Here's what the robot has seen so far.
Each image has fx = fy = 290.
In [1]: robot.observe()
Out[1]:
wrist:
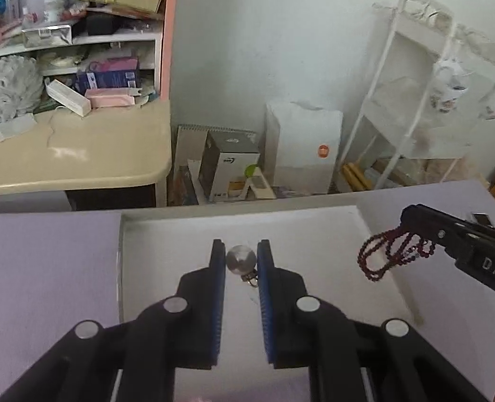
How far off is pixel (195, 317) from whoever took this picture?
About 7.5 cm.

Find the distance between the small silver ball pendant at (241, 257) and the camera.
Around 12.6 cm.

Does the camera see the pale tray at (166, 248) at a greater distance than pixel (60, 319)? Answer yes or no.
Yes

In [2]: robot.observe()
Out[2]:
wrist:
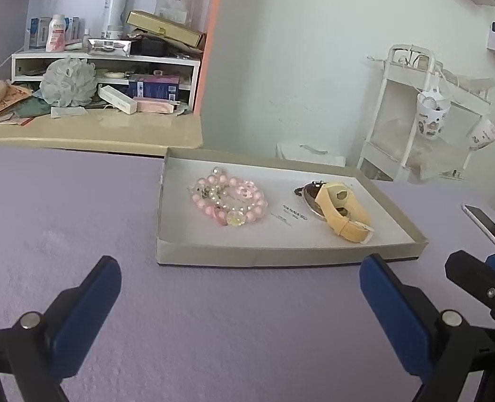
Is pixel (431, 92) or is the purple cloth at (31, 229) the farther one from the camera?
Pixel (431, 92) is deeper.

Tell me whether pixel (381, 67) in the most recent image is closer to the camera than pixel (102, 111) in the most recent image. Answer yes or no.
No

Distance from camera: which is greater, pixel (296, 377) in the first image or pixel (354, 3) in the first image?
Pixel (354, 3) in the first image, I'd say.

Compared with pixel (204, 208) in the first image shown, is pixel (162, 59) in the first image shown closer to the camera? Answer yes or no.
No

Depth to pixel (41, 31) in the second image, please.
Close to 49.9 cm.

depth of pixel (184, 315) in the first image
The camera is 7.2 cm from pixel (184, 315) in the first image.

